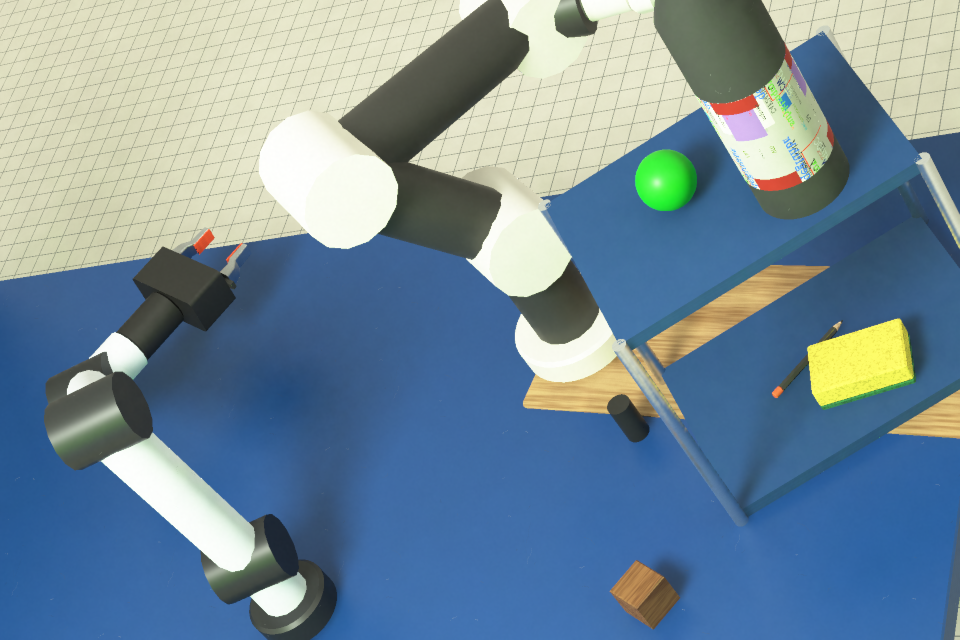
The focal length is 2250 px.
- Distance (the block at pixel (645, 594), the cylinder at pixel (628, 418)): 0.23 m
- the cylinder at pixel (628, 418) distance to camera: 2.30 m
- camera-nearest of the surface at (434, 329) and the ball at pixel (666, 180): the ball at pixel (666, 180)
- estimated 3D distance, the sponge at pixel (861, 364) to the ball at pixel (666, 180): 0.30 m
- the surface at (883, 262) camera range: 2.30 m
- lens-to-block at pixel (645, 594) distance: 2.14 m
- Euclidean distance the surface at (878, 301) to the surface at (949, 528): 0.29 m
